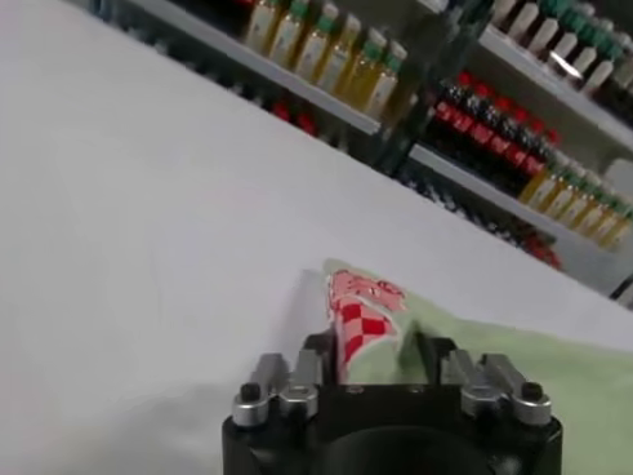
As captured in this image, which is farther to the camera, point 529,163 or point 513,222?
point 513,222

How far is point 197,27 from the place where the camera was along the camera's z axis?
41.61 inches

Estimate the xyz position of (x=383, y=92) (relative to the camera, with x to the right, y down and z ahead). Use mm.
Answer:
(181, -386, 1130)

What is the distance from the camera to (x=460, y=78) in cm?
115.4

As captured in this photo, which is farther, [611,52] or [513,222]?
[513,222]

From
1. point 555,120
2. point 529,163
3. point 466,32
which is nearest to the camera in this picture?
point 466,32

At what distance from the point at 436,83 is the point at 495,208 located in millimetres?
702

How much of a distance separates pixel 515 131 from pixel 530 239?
18.39 inches

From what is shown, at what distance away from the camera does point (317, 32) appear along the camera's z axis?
3.521ft

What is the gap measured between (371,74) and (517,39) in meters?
0.434

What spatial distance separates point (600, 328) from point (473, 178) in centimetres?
80.0

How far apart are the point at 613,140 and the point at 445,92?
3.105ft

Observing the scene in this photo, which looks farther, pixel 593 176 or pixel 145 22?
pixel 593 176

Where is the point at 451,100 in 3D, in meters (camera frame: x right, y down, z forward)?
(0.383, -0.386, 1.175)

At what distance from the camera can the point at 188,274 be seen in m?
0.246

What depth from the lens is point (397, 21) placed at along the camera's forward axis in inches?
45.46

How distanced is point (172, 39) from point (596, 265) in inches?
61.61

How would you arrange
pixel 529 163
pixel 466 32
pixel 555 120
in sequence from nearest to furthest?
pixel 466 32
pixel 529 163
pixel 555 120

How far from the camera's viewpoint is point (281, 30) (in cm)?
107.5

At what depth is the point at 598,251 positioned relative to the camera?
1.432 m

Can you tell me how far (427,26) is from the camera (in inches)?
44.53

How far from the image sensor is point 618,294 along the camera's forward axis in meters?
1.308

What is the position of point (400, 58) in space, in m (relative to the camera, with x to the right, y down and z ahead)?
(0.226, -0.476, 1.126)
